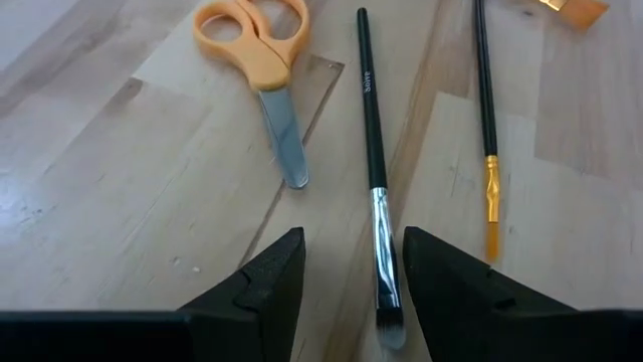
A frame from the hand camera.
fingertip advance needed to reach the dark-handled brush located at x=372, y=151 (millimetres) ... 27
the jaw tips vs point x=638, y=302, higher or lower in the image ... higher
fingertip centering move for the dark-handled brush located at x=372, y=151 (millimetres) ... right by 8, up by 24
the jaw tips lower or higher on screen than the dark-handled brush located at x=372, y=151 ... lower
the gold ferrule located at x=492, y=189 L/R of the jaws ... right
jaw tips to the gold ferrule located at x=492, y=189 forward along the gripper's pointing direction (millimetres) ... 17
